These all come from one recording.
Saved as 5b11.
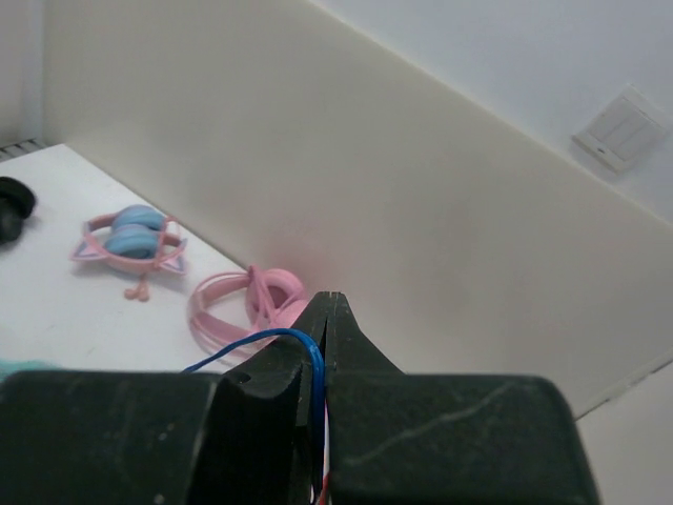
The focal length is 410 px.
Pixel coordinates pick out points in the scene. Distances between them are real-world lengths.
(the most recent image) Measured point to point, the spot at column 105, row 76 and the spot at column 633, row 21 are 80 cm apart.
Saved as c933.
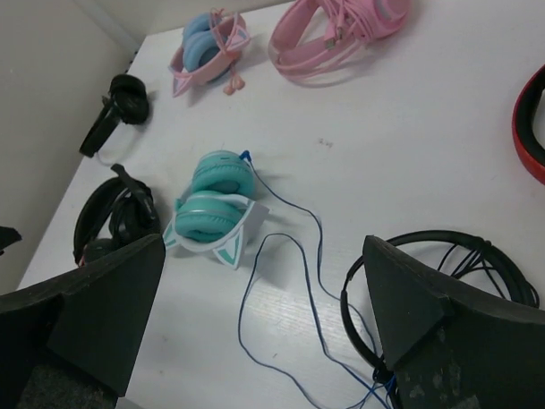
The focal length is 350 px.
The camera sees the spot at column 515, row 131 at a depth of 34 cm.
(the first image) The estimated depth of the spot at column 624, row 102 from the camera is 52 cm.
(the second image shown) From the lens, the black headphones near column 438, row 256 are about 35 cm away.
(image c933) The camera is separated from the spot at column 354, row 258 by 39 cm.
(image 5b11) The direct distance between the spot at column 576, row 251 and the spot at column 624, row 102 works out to 22 cm.
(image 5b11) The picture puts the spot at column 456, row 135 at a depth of 59 cm.
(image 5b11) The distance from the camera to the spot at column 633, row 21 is 48 cm.
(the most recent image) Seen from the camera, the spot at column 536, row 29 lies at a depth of 41 cm.
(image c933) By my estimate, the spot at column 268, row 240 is 45 cm from the camera.
